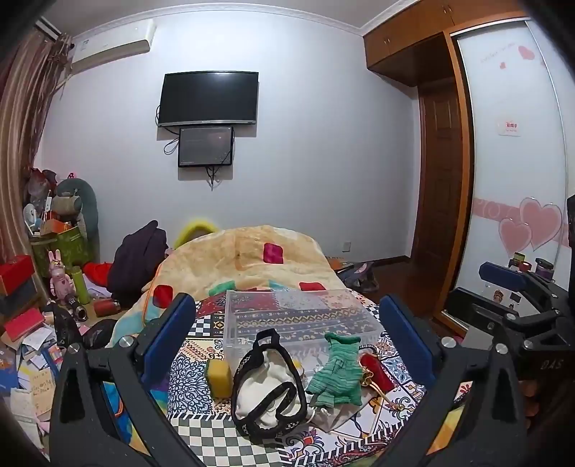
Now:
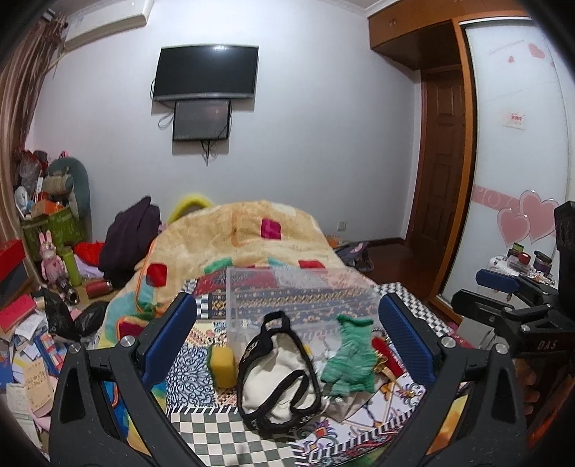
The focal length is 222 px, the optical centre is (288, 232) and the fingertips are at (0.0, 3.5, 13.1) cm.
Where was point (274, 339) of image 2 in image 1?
[265, 354]
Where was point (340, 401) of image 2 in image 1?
[325, 411]
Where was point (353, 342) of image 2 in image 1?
[338, 358]
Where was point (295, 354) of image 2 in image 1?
[285, 368]
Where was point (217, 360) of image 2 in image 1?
[214, 372]
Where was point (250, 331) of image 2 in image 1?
[247, 347]
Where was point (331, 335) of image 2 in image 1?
[324, 352]
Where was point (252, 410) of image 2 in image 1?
[243, 417]
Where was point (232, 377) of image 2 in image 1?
[227, 388]
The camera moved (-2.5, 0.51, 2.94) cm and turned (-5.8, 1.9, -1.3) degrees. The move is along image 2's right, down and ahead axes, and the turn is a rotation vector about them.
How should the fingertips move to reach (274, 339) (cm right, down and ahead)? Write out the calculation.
Same point in image 1: (265, 354)
Lens distortion: too large to triangulate
Depth by eye ≈ 23.4 cm
Right of the camera ≈ -1.5 cm
Down from the camera ≈ 12.4 cm
Offset = (right, down, depth) − fingertips = (-1.5, 12.4, 23.4) − (0.0, 3.5, 13.1) = (-1.5, 8.9, 10.3) cm
Between the fingers? no
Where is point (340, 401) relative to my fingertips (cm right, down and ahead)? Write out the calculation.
Same point in image 1: (325, 411)
Lens distortion: too large to triangulate
Depth by eye ≈ 18.5 cm
Right of the camera ≈ 5.7 cm
Down from the camera ≈ 18.5 cm
Offset = (right, down, depth) − fingertips = (5.7, 18.5, 18.5) − (0.0, 3.5, 13.1) = (5.7, 15.0, 5.4) cm
Between the fingers? no
